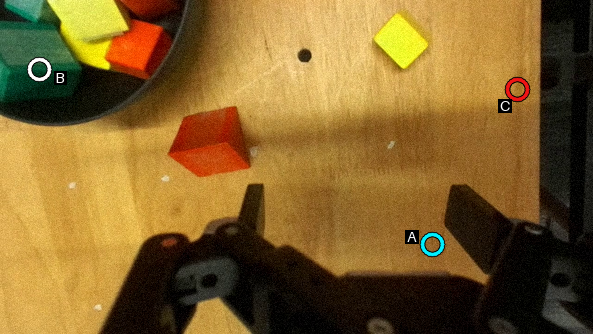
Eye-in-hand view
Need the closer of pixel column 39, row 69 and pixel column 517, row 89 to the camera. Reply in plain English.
Pixel column 39, row 69, by the look of it.
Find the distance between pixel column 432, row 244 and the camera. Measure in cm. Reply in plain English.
Approximately 25.0 centimeters.
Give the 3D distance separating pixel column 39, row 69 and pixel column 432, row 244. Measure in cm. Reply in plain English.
Around 27.7 centimeters.
